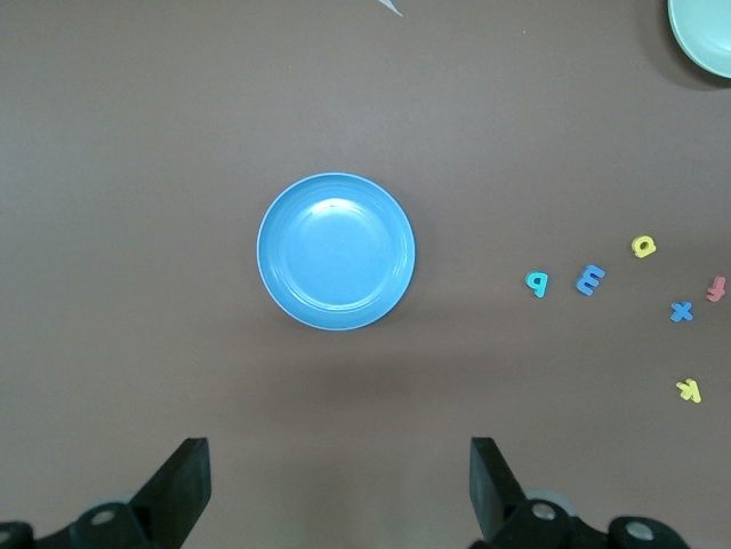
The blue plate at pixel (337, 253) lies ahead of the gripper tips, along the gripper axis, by 16.3 in.
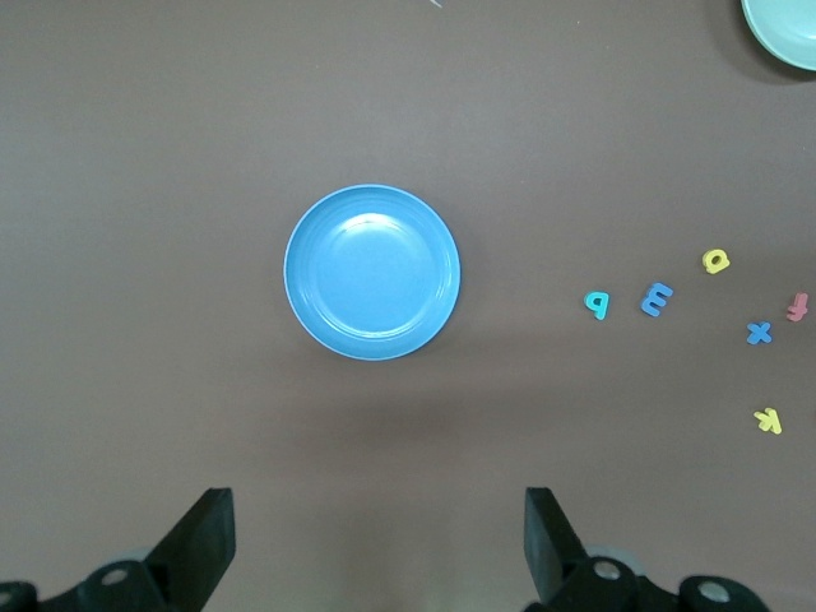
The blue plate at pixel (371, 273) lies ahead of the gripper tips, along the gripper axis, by 16.4 in.
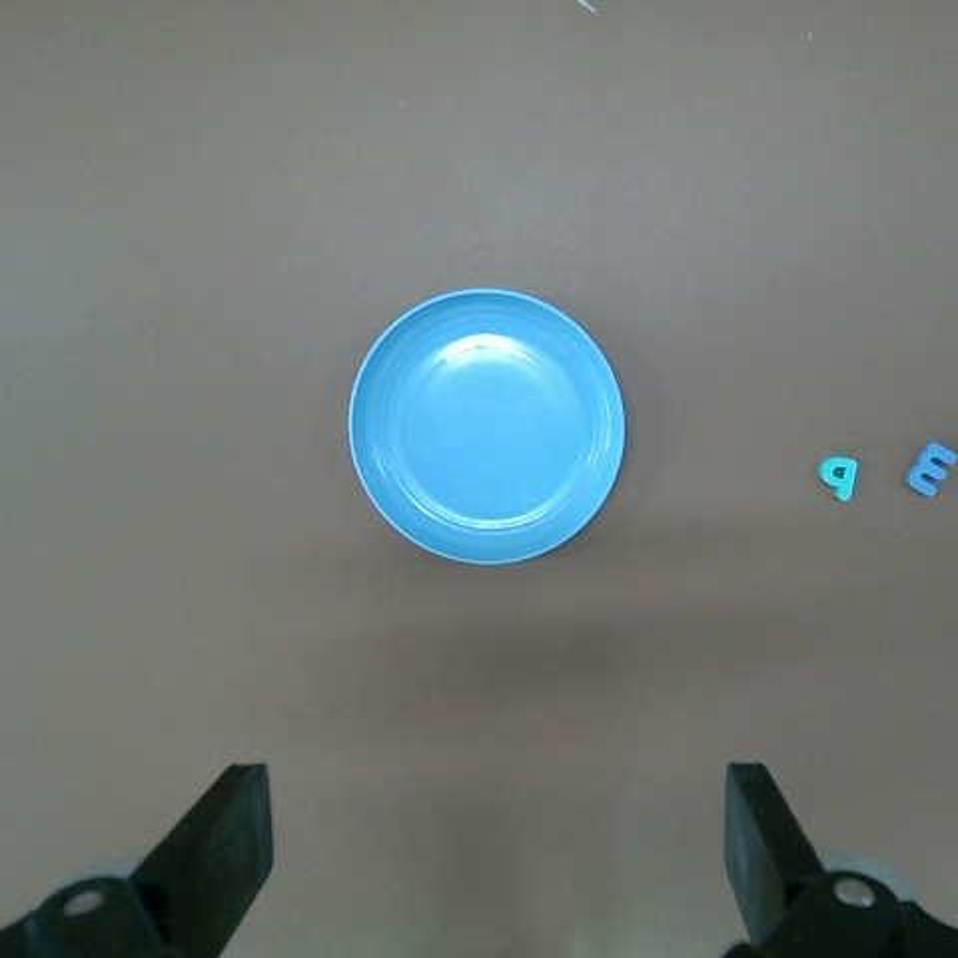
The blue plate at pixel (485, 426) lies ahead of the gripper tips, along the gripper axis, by 16.4 in.
